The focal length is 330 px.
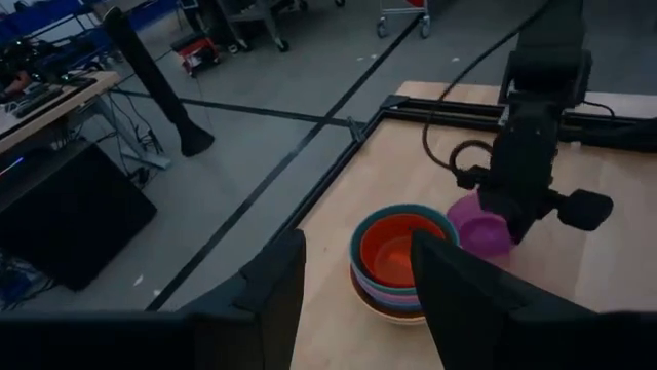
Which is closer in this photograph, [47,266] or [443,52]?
[47,266]

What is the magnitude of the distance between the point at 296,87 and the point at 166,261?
178.2 cm

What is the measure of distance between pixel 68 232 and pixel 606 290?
215.8 cm

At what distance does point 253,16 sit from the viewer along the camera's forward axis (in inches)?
137.54

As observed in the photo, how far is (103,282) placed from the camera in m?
1.836

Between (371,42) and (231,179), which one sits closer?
(231,179)

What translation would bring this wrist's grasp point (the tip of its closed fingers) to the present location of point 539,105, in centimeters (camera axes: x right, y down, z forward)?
(21.0, -10.7, 23.9)

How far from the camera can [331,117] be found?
94.86 inches

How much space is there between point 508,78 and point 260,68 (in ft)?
11.111

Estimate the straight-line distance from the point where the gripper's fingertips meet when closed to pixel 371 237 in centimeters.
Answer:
38.4

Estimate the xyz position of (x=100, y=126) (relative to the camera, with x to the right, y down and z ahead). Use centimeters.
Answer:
(-184.3, -49.0, 262.8)

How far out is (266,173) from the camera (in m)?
2.145

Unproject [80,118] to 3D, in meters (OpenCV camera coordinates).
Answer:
(-1.664, -0.462, 2.185)

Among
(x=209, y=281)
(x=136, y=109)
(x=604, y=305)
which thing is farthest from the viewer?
(x=136, y=109)

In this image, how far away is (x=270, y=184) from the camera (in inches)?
80.82

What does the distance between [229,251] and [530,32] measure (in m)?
1.657

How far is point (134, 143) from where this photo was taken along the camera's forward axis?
2660 millimetres

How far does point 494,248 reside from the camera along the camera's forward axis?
0.529m

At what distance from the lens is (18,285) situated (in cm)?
188.8

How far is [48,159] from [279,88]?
177.4cm

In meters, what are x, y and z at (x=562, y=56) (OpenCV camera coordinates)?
(0.242, -0.138, 0.344)

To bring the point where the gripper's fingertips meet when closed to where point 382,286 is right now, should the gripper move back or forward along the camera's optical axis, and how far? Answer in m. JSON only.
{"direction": "forward", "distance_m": 0.305}

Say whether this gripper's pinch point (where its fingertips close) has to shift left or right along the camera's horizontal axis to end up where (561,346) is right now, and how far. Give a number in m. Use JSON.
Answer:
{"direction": "right", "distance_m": 0.023}

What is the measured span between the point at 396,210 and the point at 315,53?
10.260 ft

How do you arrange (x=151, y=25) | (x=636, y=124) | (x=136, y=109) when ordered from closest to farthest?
(x=636, y=124) → (x=136, y=109) → (x=151, y=25)

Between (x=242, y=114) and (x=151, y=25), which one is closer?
(x=242, y=114)

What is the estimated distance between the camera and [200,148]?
2.592m
